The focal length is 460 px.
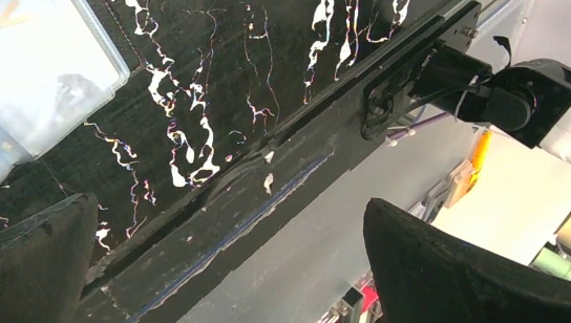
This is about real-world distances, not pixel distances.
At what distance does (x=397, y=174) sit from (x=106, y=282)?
1.510 feet

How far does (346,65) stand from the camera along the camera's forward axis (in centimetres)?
40.5

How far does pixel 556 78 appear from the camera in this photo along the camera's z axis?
0.423 m

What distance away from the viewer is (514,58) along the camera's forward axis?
0.774 meters

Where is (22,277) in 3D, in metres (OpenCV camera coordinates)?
(-0.057, 0.025, 0.093)

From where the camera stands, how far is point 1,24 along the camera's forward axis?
16.8 cm

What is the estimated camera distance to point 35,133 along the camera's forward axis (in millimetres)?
204

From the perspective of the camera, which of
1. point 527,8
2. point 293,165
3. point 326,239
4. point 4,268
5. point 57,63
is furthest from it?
point 527,8

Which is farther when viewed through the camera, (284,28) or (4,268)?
(284,28)

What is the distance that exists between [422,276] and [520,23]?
27.81 inches

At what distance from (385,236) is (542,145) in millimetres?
364

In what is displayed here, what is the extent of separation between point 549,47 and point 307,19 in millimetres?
556

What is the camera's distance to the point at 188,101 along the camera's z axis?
11.15 inches

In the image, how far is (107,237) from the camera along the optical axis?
297 millimetres

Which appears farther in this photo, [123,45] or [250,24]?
[250,24]

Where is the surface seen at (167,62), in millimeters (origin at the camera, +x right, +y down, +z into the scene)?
(-68, -57, 253)

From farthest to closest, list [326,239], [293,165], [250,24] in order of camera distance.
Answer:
1. [326,239]
2. [293,165]
3. [250,24]

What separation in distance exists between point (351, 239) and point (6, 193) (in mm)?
531

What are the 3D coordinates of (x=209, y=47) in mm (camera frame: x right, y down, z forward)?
(-47, -69, 271)

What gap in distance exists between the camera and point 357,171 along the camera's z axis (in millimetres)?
554

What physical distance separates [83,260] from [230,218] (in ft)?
0.898

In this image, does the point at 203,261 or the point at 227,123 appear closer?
the point at 227,123

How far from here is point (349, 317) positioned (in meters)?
0.895
